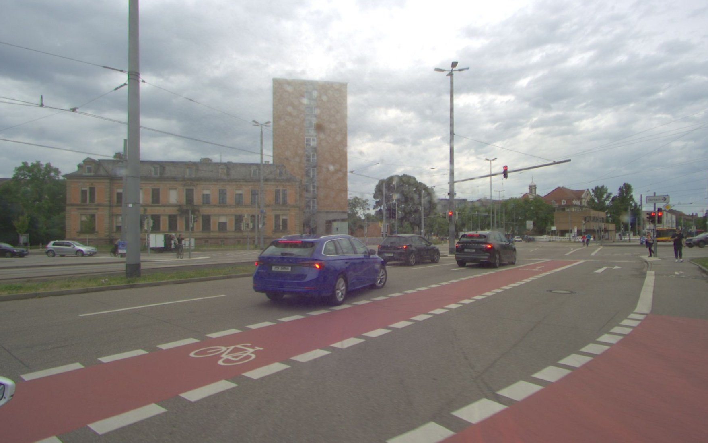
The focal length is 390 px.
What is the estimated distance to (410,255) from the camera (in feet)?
58.7

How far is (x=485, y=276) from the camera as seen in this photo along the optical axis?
1396 cm

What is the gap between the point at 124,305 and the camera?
824 centimetres

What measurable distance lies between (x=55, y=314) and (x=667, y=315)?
1137 cm

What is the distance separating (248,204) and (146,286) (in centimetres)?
5763

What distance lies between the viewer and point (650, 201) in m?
27.9

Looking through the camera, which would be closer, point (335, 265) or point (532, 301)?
point (335, 265)

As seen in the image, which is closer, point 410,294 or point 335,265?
point 335,265

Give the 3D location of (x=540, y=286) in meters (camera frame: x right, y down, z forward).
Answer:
(5.44, 1.82, 11.36)

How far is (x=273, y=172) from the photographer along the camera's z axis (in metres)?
68.7

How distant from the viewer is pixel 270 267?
785 centimetres

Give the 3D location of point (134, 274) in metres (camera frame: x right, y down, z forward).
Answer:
(-6.71, 1.57, 12.24)

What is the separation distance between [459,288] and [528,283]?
2655mm

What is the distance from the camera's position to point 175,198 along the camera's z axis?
217 ft

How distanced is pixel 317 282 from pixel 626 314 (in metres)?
5.93

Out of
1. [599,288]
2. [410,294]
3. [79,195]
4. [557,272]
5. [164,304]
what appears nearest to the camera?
[164,304]

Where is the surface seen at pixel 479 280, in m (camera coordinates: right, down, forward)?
(4.19, 1.87, 12.99)

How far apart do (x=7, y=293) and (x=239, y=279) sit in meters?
5.53

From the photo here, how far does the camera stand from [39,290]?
31.3ft

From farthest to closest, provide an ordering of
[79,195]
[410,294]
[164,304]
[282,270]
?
[79,195] > [410,294] > [164,304] > [282,270]

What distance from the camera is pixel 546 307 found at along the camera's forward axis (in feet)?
26.8

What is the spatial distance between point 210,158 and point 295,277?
70.6m

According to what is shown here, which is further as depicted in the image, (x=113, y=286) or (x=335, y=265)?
(x=113, y=286)
